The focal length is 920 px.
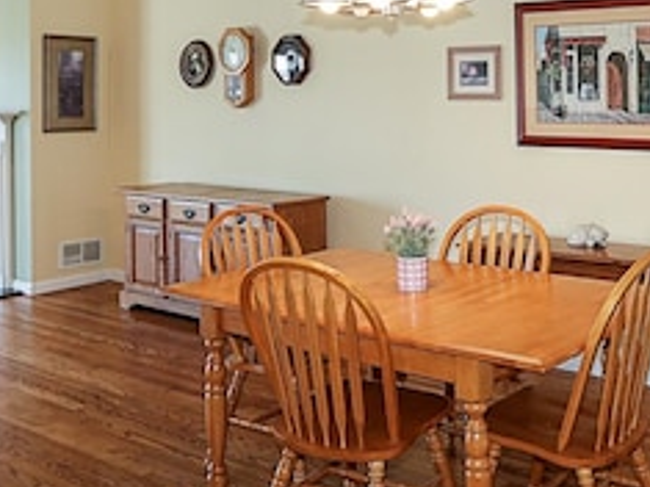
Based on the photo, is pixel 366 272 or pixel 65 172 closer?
pixel 366 272

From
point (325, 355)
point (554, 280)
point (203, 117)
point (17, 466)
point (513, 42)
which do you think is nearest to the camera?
point (325, 355)

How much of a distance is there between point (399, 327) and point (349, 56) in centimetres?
303

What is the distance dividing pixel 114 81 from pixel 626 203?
4.23m

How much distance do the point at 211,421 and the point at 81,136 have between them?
13.9 ft

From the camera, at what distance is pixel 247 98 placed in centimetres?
598

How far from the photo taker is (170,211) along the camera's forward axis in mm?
5829

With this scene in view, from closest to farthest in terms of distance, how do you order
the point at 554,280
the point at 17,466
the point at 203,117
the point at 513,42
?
the point at 554,280, the point at 17,466, the point at 513,42, the point at 203,117

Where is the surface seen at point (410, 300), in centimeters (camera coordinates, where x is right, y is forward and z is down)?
(28, 293, 18)

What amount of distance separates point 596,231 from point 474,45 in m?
1.25

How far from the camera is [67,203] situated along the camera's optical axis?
22.6 ft

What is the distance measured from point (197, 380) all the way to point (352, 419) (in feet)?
7.34

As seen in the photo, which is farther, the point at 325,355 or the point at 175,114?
the point at 175,114

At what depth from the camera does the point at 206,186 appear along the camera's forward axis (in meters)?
6.24

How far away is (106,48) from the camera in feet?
23.0

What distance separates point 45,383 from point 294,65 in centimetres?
224

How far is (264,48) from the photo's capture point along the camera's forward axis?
230 inches

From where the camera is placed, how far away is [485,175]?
15.4 feet

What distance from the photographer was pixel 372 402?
2.81m

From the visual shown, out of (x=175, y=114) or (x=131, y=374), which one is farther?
(x=175, y=114)

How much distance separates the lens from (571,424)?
244 cm

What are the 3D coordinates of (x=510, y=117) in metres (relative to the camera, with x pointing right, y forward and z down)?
(0.94, 4.55, -0.64)

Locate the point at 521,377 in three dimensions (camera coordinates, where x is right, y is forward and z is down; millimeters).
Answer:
(582, 2683, 393)
